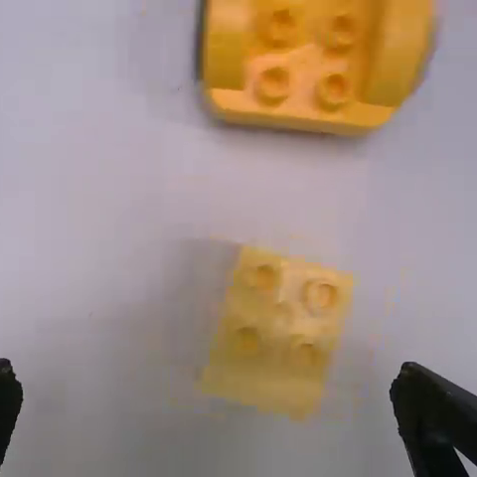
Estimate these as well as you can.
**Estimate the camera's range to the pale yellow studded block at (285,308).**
I'd estimate 10.4 cm.

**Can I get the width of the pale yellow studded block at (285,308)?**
Looks like 3.1 cm.

